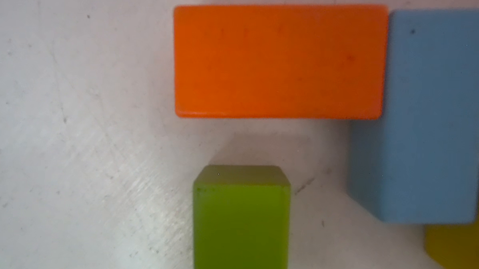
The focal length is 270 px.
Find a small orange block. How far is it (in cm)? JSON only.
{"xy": [265, 61], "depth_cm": 7.8}
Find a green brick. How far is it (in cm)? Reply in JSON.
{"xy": [241, 198], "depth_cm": 7.9}
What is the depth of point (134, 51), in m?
0.105
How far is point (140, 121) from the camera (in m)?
0.109
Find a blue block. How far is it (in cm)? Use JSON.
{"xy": [414, 151], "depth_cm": 8.1}
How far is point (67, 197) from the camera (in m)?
0.114
